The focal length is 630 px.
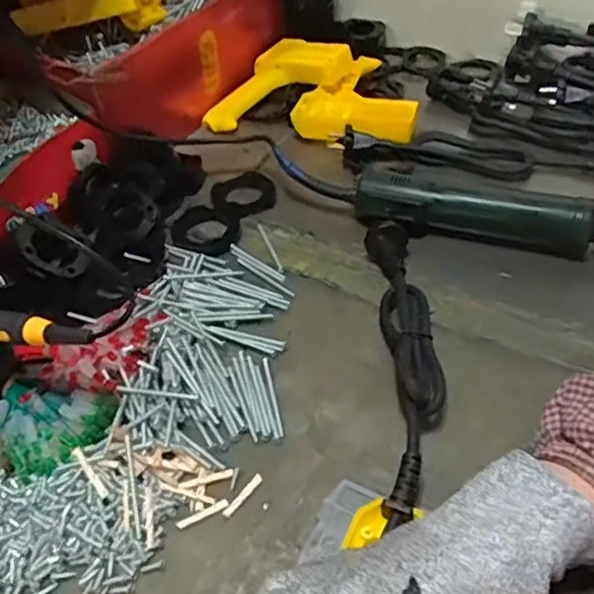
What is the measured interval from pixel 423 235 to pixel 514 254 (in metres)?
0.072

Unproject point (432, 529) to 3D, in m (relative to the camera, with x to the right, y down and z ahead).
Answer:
(0.062, 0.106, 0.287)

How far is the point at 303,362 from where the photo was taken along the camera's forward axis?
0.443 metres

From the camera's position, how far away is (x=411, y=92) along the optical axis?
682 mm

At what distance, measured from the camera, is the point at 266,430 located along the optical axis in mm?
400

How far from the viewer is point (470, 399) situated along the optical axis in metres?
0.407

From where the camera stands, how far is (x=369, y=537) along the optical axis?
0.329 meters

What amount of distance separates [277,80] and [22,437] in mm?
463

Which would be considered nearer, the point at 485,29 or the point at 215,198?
the point at 215,198

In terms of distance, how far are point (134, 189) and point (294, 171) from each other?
0.454 feet

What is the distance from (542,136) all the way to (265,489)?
41.6 centimetres

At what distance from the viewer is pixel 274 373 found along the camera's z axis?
0.434m

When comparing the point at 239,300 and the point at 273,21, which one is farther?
the point at 273,21

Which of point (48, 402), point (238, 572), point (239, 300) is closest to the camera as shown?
point (238, 572)

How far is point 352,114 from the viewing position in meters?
0.616

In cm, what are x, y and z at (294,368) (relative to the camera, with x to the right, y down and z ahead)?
(-0.2, 5.0, 43.9)

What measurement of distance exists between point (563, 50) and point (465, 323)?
35.8 cm

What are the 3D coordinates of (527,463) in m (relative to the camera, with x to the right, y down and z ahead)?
(0.110, 0.080, 0.302)

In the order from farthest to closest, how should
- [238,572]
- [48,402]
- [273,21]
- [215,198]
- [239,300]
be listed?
[273,21] → [215,198] → [239,300] → [48,402] → [238,572]

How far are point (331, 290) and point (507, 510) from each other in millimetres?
234

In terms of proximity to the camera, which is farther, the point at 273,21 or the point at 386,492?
the point at 273,21

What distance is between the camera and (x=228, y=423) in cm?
40.8

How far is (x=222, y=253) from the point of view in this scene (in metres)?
0.515
